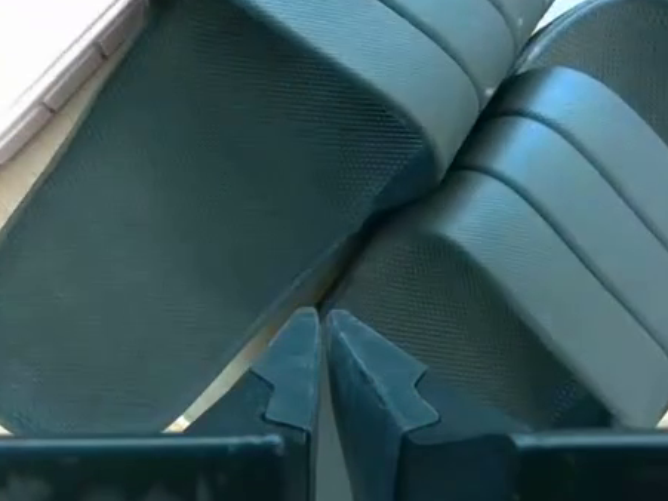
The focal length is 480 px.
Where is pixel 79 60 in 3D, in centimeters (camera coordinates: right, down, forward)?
(-15.7, -11.7, 28.2)

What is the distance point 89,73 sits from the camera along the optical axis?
286 millimetres

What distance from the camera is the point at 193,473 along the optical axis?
3.4 cm

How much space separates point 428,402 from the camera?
66 millimetres

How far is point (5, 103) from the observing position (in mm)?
275

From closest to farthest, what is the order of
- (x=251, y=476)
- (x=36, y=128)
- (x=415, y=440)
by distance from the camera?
(x=251, y=476) < (x=415, y=440) < (x=36, y=128)

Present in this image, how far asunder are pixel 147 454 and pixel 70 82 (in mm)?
313

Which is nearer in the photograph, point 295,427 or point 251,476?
point 251,476

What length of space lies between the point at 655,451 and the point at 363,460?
0.049 m

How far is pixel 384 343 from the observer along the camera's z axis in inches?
3.42

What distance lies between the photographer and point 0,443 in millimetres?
33

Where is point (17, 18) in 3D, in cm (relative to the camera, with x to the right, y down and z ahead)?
(-19.4, -14.2, 27.5)

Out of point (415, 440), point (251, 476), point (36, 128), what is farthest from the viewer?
point (36, 128)

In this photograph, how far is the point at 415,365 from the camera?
0.256 ft

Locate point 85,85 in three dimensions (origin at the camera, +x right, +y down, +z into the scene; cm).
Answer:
(-15.5, -10.3, 28.6)

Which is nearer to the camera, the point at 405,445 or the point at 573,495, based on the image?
the point at 573,495

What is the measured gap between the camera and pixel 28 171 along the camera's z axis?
0.917ft

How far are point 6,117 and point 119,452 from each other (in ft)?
1.049

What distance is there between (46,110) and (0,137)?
1.26 inches

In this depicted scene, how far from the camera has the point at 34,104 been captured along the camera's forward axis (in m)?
0.279

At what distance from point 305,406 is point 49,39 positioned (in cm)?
31.3

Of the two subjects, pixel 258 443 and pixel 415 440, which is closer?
pixel 258 443
